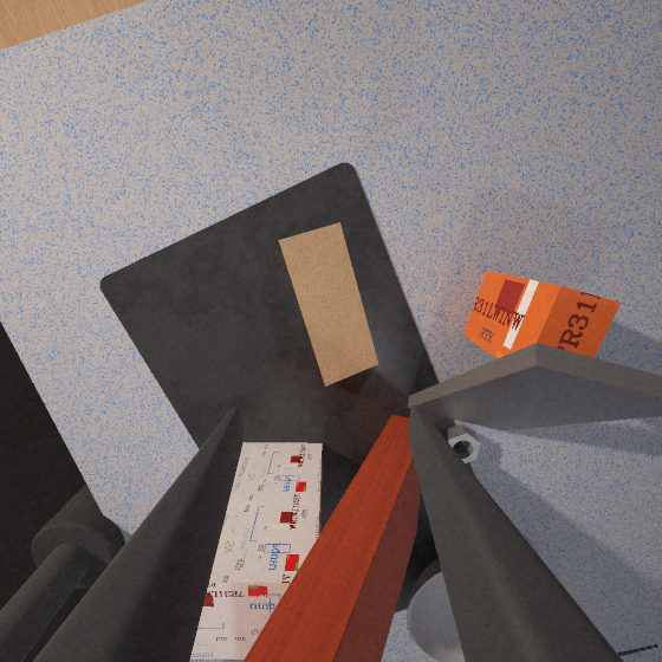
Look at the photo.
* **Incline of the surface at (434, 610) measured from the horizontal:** 39°
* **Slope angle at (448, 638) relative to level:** 55°
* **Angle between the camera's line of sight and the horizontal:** 75°
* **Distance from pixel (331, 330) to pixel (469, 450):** 187 millimetres
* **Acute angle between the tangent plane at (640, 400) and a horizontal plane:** 55°
